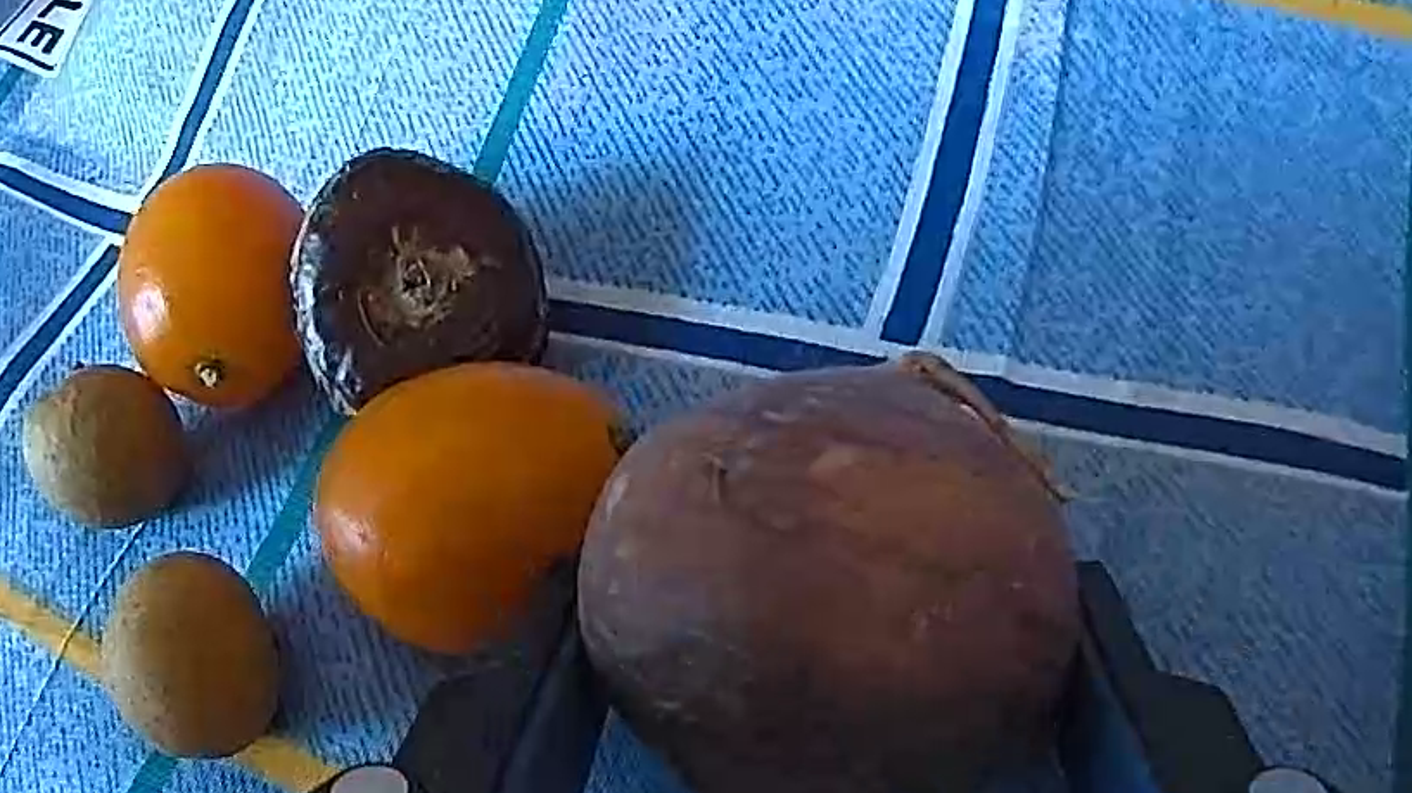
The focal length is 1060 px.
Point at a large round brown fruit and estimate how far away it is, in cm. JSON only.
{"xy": [828, 569], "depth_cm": 8.8}
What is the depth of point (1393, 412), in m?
0.137
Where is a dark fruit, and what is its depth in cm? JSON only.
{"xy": [99, 444], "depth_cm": 13.0}
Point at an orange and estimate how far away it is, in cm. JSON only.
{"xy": [204, 311], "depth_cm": 13.6}
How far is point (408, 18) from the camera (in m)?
0.190
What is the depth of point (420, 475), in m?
0.110
